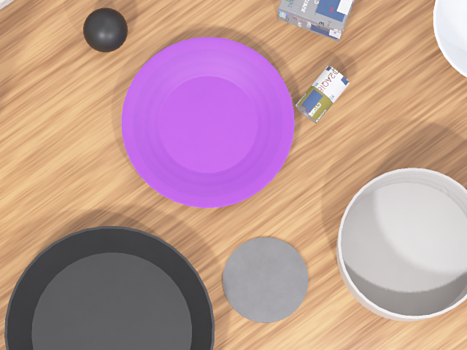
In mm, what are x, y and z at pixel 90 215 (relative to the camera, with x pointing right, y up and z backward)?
(-167, -47, -2393)

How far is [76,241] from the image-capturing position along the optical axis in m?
2.355

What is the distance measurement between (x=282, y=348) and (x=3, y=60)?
0.471 m

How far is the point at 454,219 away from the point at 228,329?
11.54 inches

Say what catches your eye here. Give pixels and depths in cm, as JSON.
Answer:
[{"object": "coaster", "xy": [265, 280], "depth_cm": 237.8}, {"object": "plate", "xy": [207, 122], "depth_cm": 240.3}]

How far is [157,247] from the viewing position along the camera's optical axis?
7.725 ft

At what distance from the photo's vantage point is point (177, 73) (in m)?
2.405

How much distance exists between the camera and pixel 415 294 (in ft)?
7.796

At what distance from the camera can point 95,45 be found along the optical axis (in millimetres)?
2380

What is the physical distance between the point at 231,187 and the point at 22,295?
272 mm

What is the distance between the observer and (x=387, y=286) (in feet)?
7.800

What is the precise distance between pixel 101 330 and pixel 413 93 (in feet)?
1.506

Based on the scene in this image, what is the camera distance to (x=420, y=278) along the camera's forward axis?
2378 millimetres

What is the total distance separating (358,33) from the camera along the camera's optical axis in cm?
242.0

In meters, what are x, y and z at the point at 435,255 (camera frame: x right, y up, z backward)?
(0.235, -0.094, -2.382)
